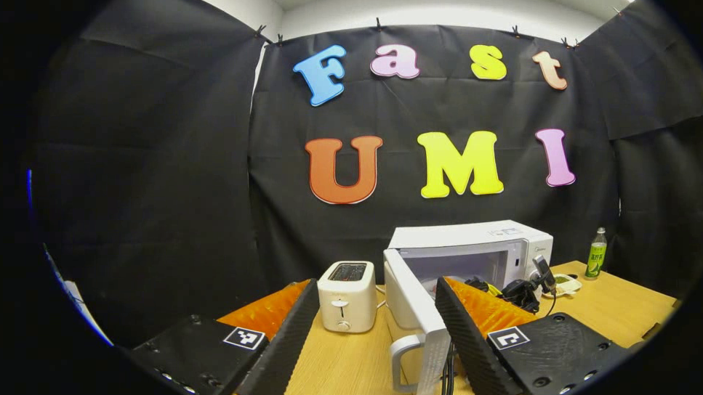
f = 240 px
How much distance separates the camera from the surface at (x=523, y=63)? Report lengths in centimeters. ~69.3 centimeters
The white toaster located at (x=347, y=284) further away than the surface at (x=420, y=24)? no
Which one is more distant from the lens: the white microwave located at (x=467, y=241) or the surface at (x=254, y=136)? the surface at (x=254, y=136)
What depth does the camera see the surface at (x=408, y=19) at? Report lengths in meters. ~0.858 meters
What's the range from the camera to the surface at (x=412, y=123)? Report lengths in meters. ~0.835 meters
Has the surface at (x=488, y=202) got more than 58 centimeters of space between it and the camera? yes
